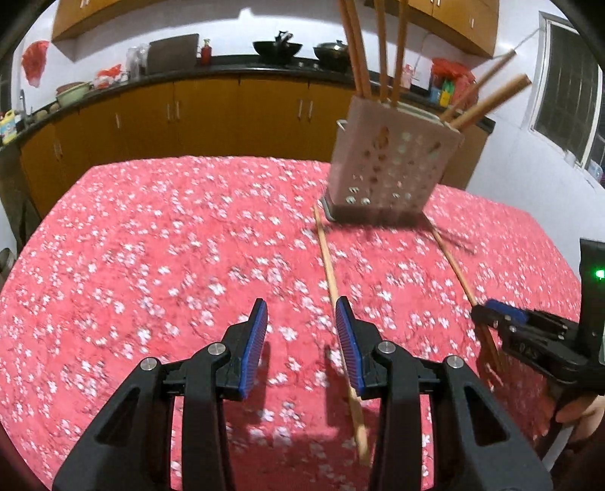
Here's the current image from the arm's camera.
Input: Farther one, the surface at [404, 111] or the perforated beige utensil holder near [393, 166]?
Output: the perforated beige utensil holder near [393, 166]
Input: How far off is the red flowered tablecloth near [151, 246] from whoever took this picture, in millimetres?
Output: approx. 202 millimetres
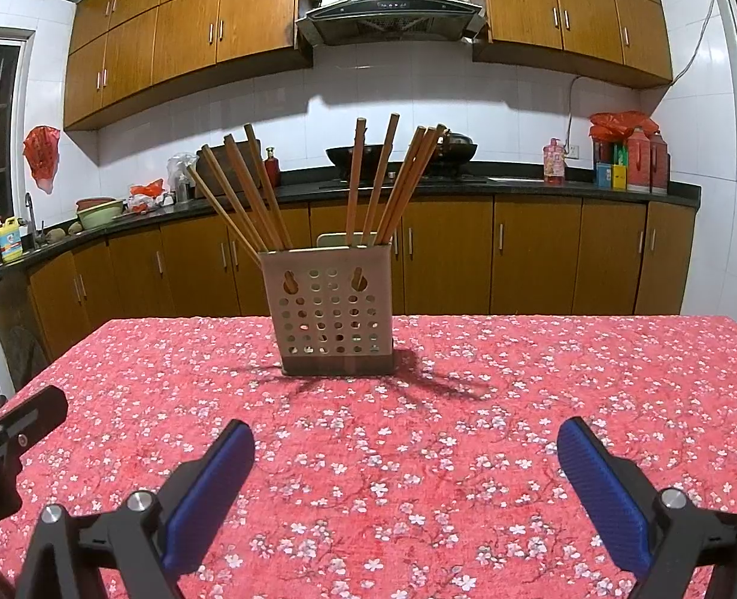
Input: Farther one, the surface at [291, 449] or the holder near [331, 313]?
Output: the holder near [331, 313]
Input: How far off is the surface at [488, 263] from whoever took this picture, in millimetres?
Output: approx. 1509 millimetres
